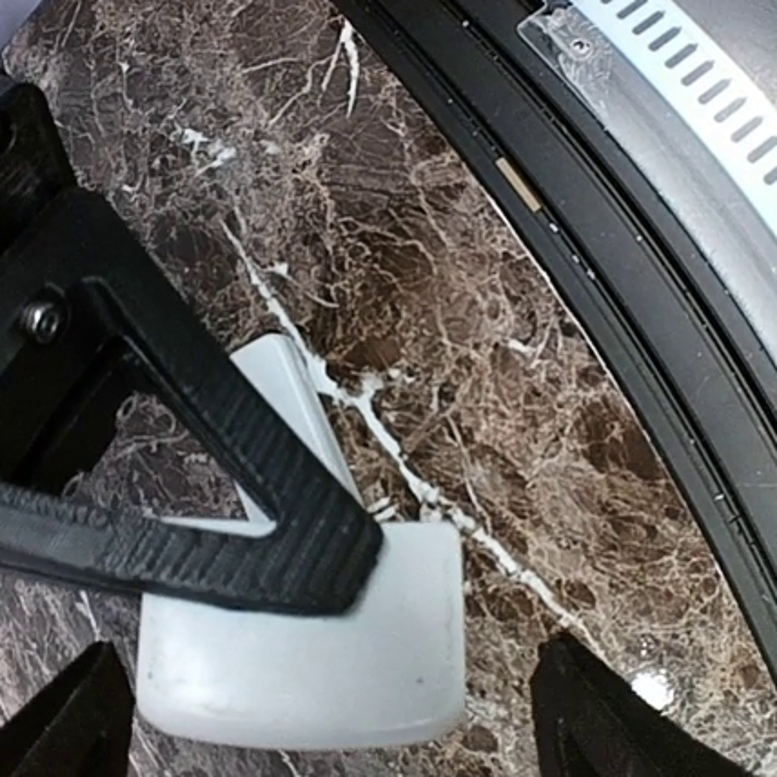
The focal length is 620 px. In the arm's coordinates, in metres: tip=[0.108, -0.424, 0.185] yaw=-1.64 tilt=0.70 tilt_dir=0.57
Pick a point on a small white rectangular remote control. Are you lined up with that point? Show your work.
Small white rectangular remote control: pixel (296, 676)
Spot straight below the gripper: (333, 674)
Gap right in the image: about 0.001 m
Gap up in the image: about 0.005 m
Image right, in the arm's axes = (cos(yaw), sin(yaw)) = (cos(-1.64), sin(-1.64)) = (-0.069, -0.998)
Image up, in the arm's axes = (-sin(yaw), cos(yaw)) = (0.998, -0.069)
Move = gap right * image right + gap up * image up = 0.001 * (-0.069, -0.998) + 0.005 * (0.998, -0.069) = (0.005, -0.001) m
New position = tip + move = (0.108, -0.424) + (0.005, -0.001) = (0.113, -0.425) m
Distance to move = sqrt(0.005^2 + (-0.001)^2) = 0.005 m
Lined up (within 0.02 m)? 0.005 < 0.02, so yes
